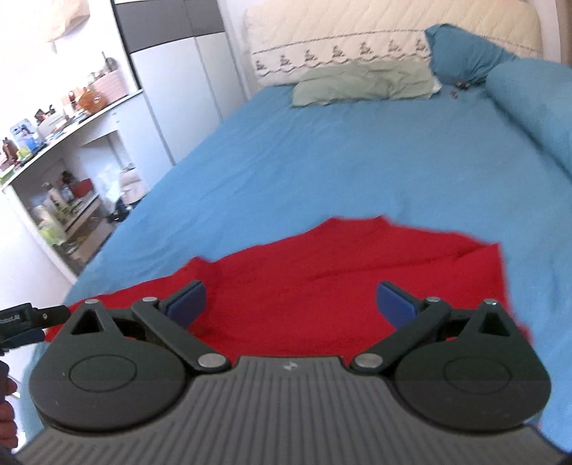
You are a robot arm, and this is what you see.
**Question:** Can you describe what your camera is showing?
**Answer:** The view shows a bedroom with a garment spread out on a bed, pillows near a padded headboard, cluttered shelves to the left, and the gripper's dark jaws in the foreground.

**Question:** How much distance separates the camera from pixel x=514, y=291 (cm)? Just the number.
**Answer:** 24.6

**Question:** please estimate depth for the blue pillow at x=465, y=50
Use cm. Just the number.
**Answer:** 81.8

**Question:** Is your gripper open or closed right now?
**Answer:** Your gripper is open.

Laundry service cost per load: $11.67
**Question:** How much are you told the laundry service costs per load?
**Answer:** The laundry service costs $11.67 per load.

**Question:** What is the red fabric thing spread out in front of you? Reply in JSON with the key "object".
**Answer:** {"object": "long-sleeved shirt"}

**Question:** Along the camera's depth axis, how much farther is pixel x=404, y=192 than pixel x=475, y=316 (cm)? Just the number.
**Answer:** 39.4

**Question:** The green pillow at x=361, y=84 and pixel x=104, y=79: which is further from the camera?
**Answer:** green pillow at x=361, y=84

